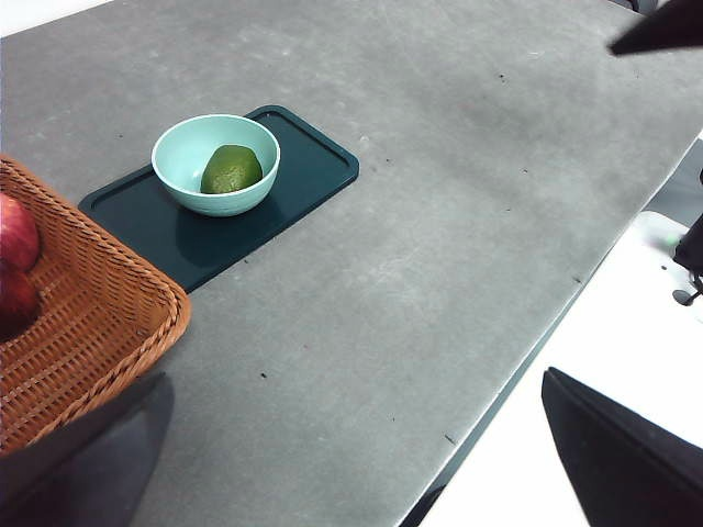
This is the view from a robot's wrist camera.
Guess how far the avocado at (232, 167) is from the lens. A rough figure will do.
Roughly 20 in from the viewpoint.
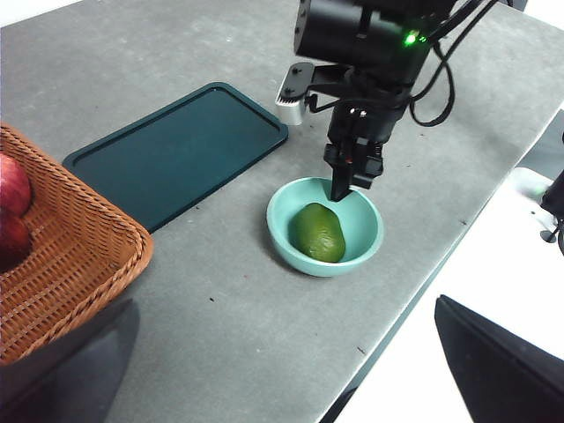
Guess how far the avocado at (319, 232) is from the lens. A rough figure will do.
Roughly 17 in from the viewpoint.
